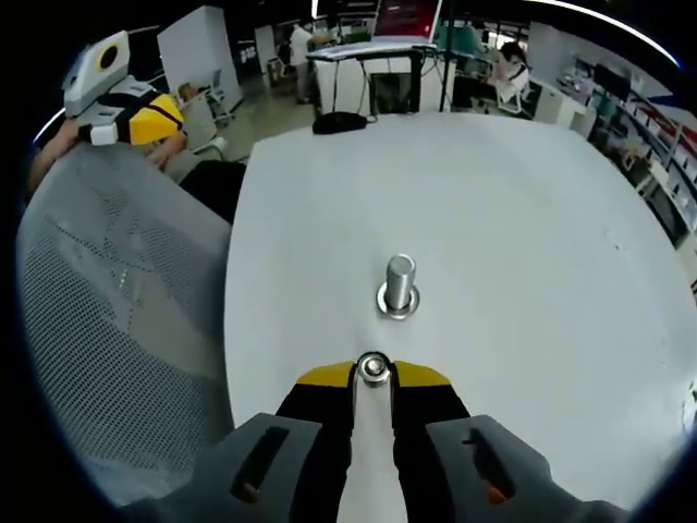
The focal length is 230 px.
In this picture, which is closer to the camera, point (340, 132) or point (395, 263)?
point (395, 263)

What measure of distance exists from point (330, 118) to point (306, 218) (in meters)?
0.27

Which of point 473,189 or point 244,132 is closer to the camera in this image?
point 473,189

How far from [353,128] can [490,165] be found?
0.880ft

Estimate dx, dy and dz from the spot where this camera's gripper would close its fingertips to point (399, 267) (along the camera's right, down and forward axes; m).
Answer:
(0.011, -0.052, 0.018)

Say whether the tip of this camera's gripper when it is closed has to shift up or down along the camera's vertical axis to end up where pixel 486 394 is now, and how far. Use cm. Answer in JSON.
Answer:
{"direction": "down", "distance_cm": 5.5}

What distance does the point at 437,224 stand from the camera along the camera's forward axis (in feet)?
0.83

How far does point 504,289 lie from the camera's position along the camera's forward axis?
0.661ft

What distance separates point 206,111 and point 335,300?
4.07 meters

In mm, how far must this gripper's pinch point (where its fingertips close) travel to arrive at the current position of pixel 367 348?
57

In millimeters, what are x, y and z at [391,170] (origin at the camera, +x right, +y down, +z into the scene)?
(40, -133, 316)

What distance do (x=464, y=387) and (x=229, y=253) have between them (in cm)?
28.6

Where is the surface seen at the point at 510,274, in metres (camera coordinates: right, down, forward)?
(0.155, 0.013, 0.211)

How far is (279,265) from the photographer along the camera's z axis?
23.3 centimetres

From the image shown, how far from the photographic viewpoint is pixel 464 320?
18.8cm

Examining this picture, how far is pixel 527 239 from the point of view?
23.6cm

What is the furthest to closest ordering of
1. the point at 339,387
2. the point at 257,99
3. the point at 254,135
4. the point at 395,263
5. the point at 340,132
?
the point at 257,99, the point at 254,135, the point at 340,132, the point at 395,263, the point at 339,387

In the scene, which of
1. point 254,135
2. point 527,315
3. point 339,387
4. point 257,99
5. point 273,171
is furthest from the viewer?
point 257,99

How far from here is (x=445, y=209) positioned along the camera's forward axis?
0.873 feet

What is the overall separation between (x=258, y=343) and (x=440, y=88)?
2168mm

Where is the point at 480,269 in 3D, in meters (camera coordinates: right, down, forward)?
(0.120, 0.008, 0.217)

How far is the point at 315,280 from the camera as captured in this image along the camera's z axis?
220 millimetres

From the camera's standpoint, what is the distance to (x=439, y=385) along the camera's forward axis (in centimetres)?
7.9

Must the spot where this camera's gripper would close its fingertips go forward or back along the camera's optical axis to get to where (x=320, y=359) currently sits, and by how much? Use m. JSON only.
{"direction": "forward", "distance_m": 0.050}

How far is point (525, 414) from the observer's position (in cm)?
13.1

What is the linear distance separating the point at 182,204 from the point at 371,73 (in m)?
1.97

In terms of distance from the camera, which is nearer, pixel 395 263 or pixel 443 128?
pixel 395 263
